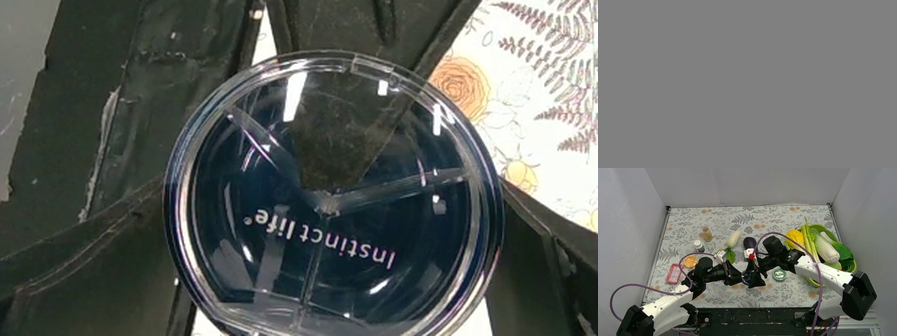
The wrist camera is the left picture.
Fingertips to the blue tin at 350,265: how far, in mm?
Close to 30 millimeters.
